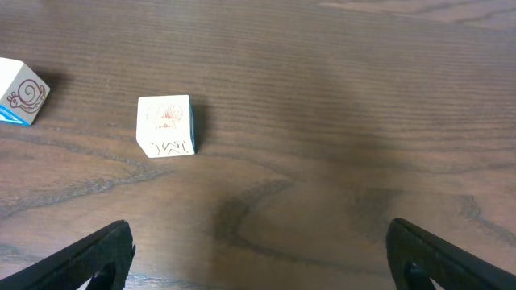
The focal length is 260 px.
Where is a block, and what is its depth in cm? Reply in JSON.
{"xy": [24, 89], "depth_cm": 16.0}
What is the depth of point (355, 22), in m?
0.245
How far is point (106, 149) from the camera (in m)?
0.171
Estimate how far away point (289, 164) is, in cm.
18.0
